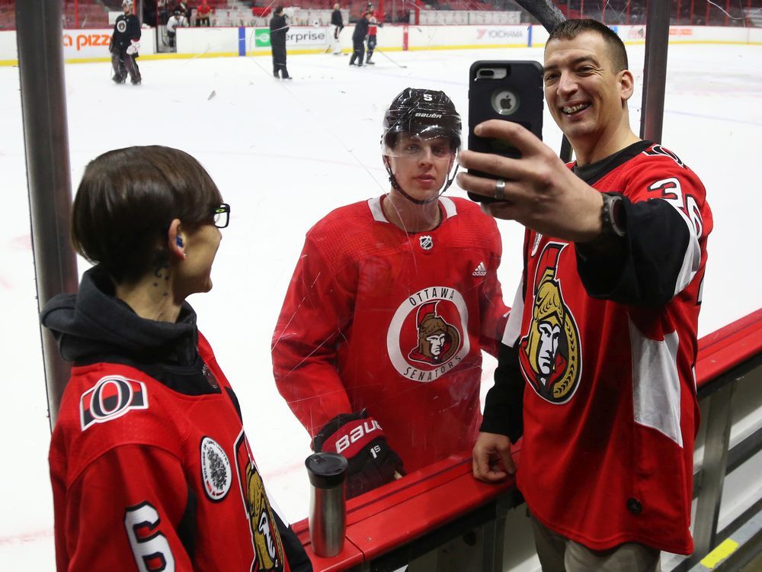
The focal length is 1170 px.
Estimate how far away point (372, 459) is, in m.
2.319
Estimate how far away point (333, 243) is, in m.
2.327
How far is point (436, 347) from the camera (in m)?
2.403
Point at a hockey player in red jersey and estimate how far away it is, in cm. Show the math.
Location: (394, 310)
Opposite edges: (357, 493), (433, 91)
Size in pixels = sqrt((433 - 357)^2 + (493 - 91)^2) = 409 px
Real size ≈ 82.3 cm
Distance = focal length * real size / size in pixels = 1170 * 82.3 / 409 = 235.4 cm
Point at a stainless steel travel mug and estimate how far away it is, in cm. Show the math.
Location: (327, 502)
Opposite edges: (326, 453), (328, 557)
Size in pixels = sqrt((328 - 326)^2 + (557 - 453)^2) = 104 px
Real size ≈ 18.2 cm
Distance = focal length * real size / size in pixels = 1170 * 18.2 / 104 = 204.8 cm
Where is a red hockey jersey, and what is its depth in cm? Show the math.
Location: (616, 361)
Opposite edges: (595, 547), (641, 142)
Size in pixels = sqrt((641 - 595)^2 + (547 - 142)^2) = 408 px
Real size ≈ 68.6 cm
Distance = focal length * real size / size in pixels = 1170 * 68.6 / 408 = 196.7 cm
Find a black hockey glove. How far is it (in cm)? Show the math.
Location: (360, 451)
Opposite edges: (332, 419), (387, 482)
Size in pixels = sqrt((387 - 332)^2 + (482 - 419)^2) = 84 px
Real size ≈ 16.6 cm
Distance = focal length * real size / size in pixels = 1170 * 16.6 / 84 = 231.2 cm
